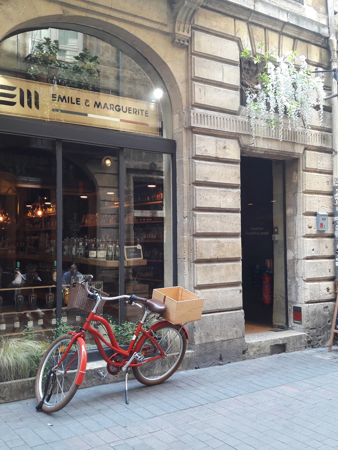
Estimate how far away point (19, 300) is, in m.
6.797
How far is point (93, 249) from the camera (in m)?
7.281
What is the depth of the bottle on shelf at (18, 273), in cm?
687.9
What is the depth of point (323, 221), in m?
9.047
